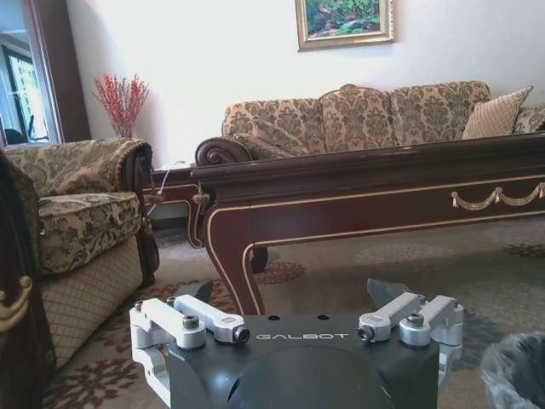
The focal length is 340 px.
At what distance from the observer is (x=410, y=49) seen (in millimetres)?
2744

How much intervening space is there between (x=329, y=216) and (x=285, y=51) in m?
2.310

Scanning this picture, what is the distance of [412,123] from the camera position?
249.0 centimetres

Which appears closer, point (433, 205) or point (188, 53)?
point (433, 205)

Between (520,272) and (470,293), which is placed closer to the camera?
(470,293)

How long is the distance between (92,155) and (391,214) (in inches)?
46.39

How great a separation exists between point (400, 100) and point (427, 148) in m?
1.980

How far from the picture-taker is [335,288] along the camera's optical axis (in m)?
1.281

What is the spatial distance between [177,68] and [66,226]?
2.232 meters

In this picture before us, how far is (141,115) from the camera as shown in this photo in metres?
2.763

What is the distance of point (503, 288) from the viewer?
112.2cm

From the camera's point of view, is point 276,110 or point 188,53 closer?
point 276,110

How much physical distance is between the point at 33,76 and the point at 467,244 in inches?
116.23

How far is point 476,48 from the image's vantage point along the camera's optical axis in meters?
2.749

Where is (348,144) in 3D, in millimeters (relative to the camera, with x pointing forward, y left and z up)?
(2495, -554, 480)

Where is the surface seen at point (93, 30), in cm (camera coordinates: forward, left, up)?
(265.3, 144.4, 142.7)

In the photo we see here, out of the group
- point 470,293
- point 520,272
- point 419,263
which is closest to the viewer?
point 470,293

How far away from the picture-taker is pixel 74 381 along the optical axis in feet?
2.803

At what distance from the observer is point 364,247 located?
1756 millimetres

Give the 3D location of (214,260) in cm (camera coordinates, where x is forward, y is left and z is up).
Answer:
(82.7, 14.8, -12.6)

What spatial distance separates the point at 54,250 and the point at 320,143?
199.9 cm

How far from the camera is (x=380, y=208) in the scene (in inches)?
32.21

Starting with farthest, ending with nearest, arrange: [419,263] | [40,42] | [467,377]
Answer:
1. [40,42]
2. [419,263]
3. [467,377]
